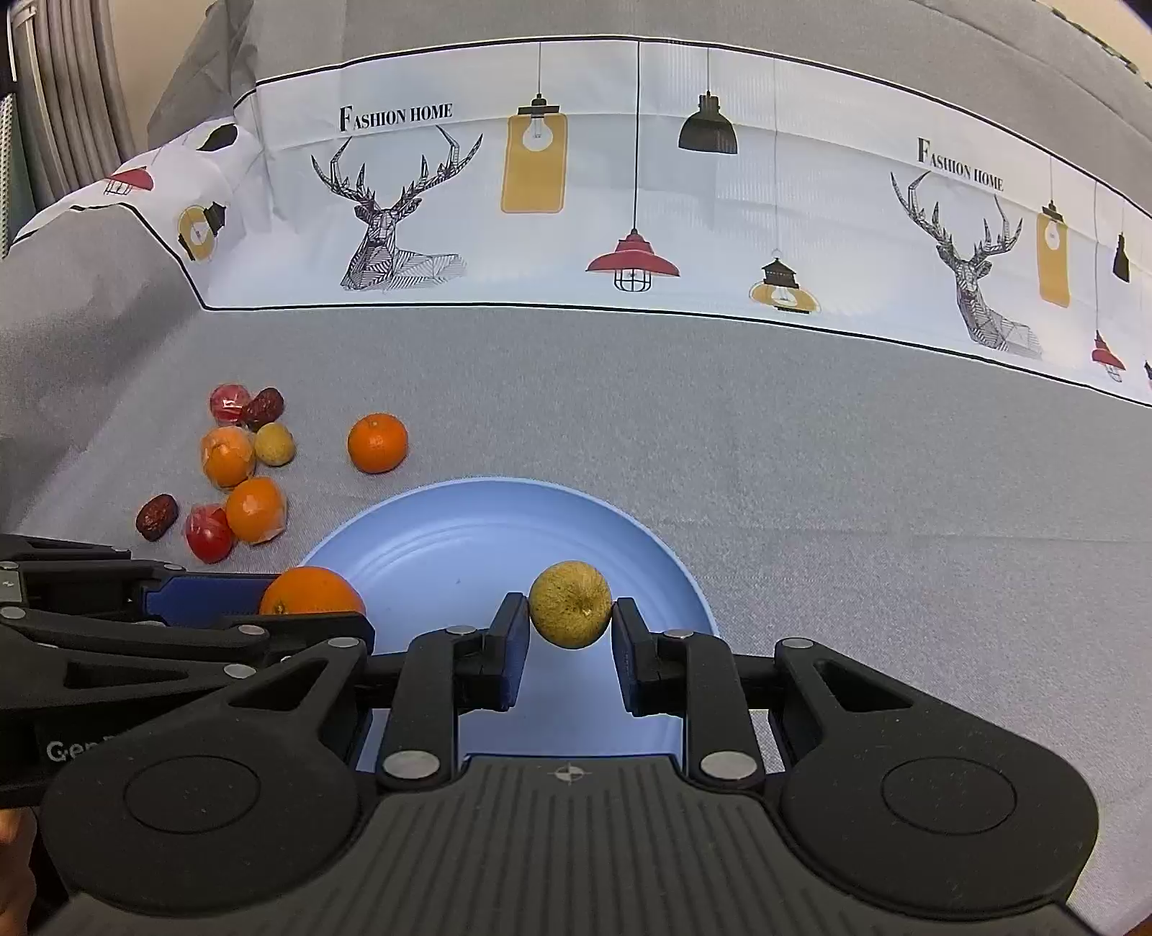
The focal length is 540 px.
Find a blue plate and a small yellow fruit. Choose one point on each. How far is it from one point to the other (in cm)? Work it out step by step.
Blue plate: at (433, 557), depth ≈ 26.1 cm
Small yellow fruit: at (569, 599), depth ≈ 14.2 cm
Offset in the image plane ≈ 6.8 cm
Depth offset = 26.1 − 14.2 = 11.9 cm
Straight-line distance = √(offset in the image plane² + depth offset²) = √(6.8² + 11.9²) = 13.7 cm
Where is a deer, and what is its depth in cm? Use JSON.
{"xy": [378, 264], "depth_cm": 46.8}
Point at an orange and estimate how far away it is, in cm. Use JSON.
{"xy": [253, 508], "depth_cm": 25.6}
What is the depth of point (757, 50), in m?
0.382
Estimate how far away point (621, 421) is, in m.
0.336
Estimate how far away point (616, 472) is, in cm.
30.8
